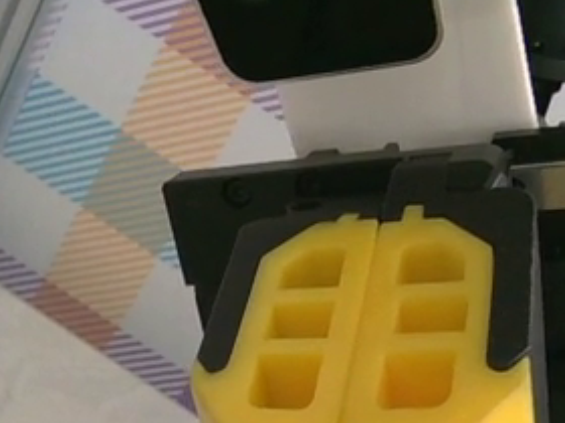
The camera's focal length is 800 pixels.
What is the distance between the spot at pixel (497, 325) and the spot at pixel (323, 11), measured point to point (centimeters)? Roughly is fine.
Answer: 6cm
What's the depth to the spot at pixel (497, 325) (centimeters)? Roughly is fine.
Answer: 11cm
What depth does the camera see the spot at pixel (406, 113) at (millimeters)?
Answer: 164mm
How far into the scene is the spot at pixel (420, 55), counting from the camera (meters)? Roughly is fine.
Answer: 0.14m
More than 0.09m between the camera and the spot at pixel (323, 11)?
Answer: yes
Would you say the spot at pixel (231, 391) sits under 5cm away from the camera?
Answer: no
